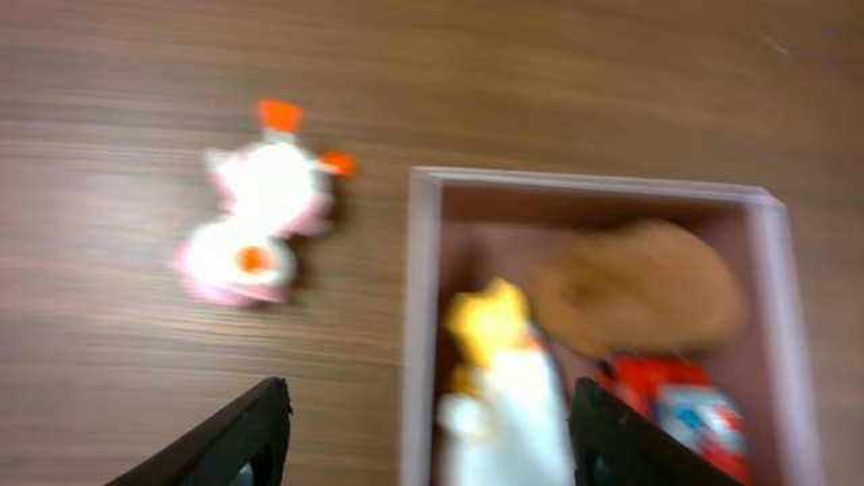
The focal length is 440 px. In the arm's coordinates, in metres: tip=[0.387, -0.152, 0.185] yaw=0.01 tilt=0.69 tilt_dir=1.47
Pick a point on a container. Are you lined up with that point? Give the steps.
Container: at (490, 216)
Going straight down, the gripper lands at: (403, 362)
Offset right in the image ≈ 0.056 m
Offset up in the image ≈ 0.096 m
Image right, in the arm's axes = (cos(yaw), sin(yaw)) = (cos(0.01), sin(0.01)) = (1.000, 0.010)
Image up, in the arm's axes = (-sin(yaw), cos(yaw)) = (-0.010, 1.000)
Move = offset right · image right + offset up · image up = 0.056 · (1.000, 0.010) + 0.096 · (-0.010, 1.000) = (0.055, 0.097) m
Goal = tip + move = (0.387, -0.152) + (0.055, 0.097) = (0.442, -0.055) m
Length of the move = √(0.055² + 0.097²) = 0.112 m
Lined up (within 0.02 m)? 0.112 ≥ 0.02, so no
